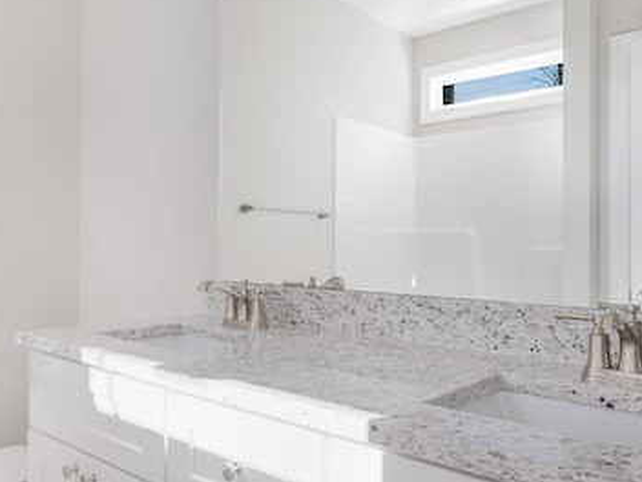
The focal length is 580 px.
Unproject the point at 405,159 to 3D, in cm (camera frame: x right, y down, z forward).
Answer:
(21, -20, 142)

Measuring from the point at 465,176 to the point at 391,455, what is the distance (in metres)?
0.76

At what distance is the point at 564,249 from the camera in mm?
1164

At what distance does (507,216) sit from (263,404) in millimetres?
687

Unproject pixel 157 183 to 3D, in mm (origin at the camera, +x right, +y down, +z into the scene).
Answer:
(-588, -206, 2144)

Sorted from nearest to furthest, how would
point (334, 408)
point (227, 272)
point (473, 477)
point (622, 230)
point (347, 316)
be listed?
point (473, 477), point (334, 408), point (622, 230), point (347, 316), point (227, 272)

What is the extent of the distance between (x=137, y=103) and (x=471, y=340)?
1.59 m

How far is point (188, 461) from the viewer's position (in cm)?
106

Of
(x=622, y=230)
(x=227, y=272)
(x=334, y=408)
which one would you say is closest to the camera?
(x=334, y=408)

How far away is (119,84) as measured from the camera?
2.32 m

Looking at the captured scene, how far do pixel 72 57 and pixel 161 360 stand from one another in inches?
70.2

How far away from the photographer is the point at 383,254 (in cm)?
149

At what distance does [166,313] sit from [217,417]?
1152 mm

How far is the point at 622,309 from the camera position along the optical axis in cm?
101

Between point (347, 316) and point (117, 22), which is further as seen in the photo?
point (117, 22)

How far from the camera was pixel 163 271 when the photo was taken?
6.94 ft

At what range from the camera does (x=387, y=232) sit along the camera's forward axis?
4.84 ft

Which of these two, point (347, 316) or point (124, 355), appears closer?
point (124, 355)

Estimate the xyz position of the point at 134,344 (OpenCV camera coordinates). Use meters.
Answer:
(-0.43, 0.24, 1.36)

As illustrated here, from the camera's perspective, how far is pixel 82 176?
97.8 inches

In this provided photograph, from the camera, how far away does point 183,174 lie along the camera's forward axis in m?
2.05

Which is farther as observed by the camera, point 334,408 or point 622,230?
point 622,230

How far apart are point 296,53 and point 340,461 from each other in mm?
1277
